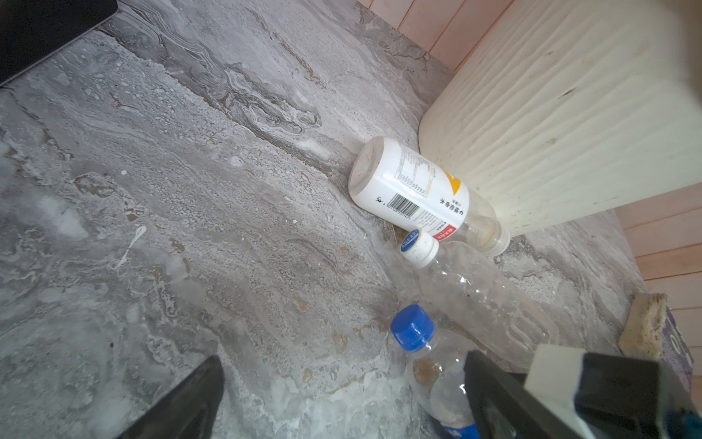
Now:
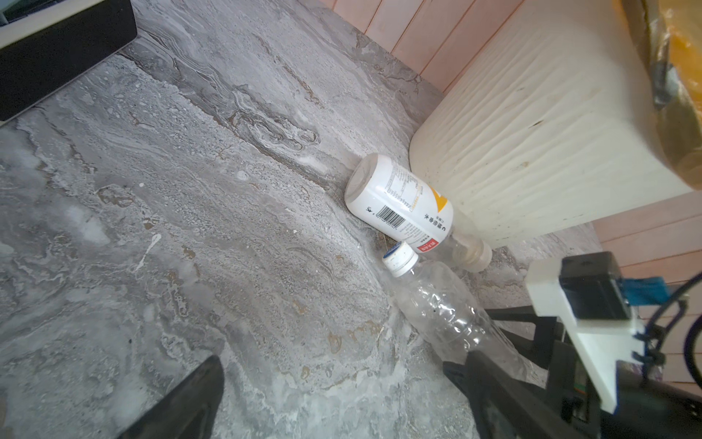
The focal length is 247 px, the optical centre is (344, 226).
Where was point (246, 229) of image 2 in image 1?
[241, 220]
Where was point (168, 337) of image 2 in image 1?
[155, 340]
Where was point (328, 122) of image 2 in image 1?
[330, 103]
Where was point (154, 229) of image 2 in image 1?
[139, 221]
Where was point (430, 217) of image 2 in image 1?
[445, 201]
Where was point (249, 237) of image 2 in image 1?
[244, 229]
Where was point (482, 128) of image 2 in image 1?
[502, 103]
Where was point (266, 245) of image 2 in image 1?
[263, 237]
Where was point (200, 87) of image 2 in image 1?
[188, 65]
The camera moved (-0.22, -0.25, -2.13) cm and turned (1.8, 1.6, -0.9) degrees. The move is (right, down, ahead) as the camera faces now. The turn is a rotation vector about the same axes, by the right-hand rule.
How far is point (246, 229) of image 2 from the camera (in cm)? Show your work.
Same point in image 1: (241, 220)
Lens distortion: small
With the camera's turn undone = (241, 220) rotated by (-1.8, -1.6, 0.9) degrees = (233, 226)
Shift in x = 233 − 246 = -13 px
Pixels from centre = 233 − 344 = -111 px
Depth = (focal length × move right − pixels from centre × move ahead) / shift = (247 × (-0.22) − (-111) × (-2.13)) / (-13) = (-54.34 − 236.43) / (-13) = -290.77 / (-13) = 22.4 cm
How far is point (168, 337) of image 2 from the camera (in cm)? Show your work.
Same point in image 1: (155, 340)
Lens distortion: small, but non-square pixels can throw off triangulation
Depth by eye ≈ 16.7 cm
